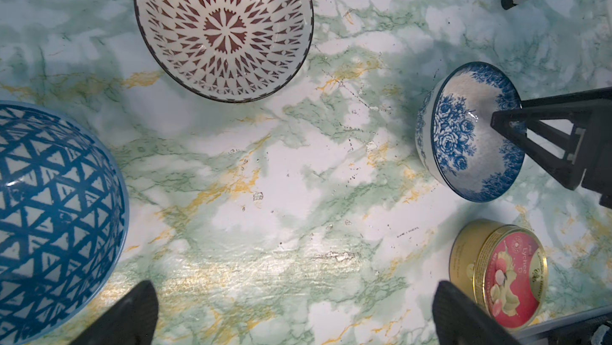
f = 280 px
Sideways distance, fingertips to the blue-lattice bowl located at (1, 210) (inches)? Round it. Left 7 inches
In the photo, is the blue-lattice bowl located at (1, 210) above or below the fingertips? Above
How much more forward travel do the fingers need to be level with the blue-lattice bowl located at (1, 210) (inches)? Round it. 3 inches
